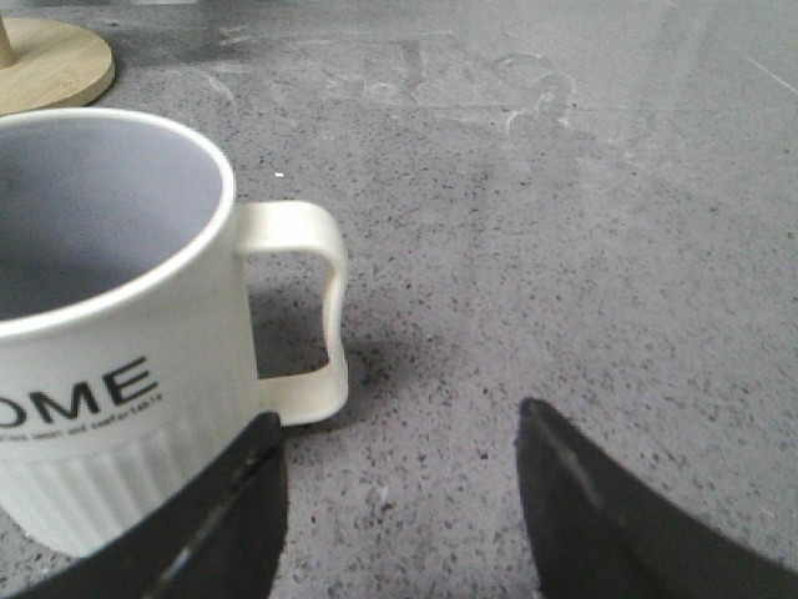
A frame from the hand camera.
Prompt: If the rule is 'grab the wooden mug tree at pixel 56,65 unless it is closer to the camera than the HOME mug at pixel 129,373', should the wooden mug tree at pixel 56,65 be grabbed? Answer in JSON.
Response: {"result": "yes"}

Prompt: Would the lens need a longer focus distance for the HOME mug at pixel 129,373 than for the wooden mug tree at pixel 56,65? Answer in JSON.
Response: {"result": "no"}

